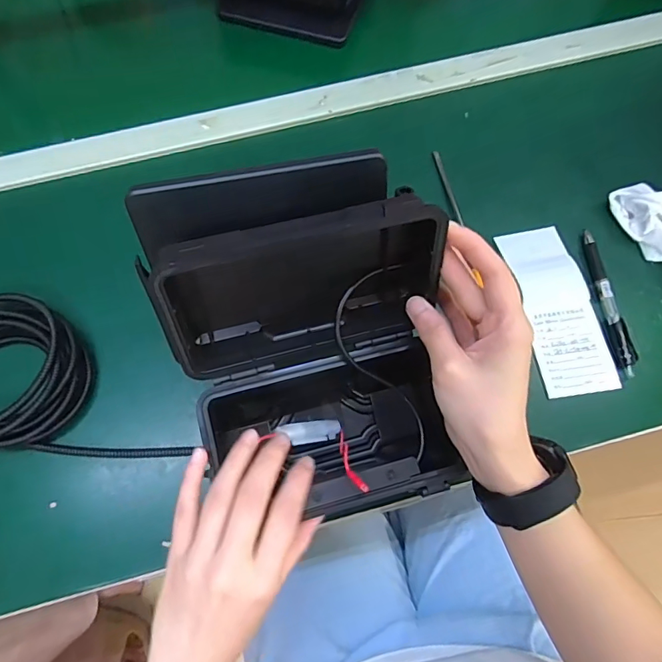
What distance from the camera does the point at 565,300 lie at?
462 millimetres

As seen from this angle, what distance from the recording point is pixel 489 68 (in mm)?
546

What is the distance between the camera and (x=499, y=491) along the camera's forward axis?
1.005 feet

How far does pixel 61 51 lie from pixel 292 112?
67.6cm

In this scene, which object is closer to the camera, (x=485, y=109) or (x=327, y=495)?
(x=327, y=495)

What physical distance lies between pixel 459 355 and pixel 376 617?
1.150 feet

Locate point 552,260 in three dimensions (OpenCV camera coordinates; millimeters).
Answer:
(212, -69, 473)

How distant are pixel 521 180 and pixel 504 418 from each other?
31.5 centimetres

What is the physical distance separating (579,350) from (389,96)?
332mm

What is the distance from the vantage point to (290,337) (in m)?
0.338

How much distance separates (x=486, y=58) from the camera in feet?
1.825

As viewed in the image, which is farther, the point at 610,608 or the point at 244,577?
the point at 610,608

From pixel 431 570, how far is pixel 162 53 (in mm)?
1094

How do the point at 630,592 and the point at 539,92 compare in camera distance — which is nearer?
the point at 630,592

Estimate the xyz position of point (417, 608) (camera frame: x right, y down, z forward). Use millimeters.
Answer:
(93, 304, 532)

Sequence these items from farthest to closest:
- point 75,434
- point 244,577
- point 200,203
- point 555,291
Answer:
1. point 555,291
2. point 75,434
3. point 200,203
4. point 244,577

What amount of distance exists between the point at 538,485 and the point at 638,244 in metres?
0.301

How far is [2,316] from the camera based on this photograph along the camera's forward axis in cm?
41.9

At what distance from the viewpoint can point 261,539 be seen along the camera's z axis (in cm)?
28.6

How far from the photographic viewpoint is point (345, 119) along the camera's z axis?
53.1cm

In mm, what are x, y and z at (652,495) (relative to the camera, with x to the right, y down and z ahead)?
(528, 271, 819)

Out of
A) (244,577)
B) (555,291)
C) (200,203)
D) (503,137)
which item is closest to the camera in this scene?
(244,577)

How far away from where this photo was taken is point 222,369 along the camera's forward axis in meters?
0.324
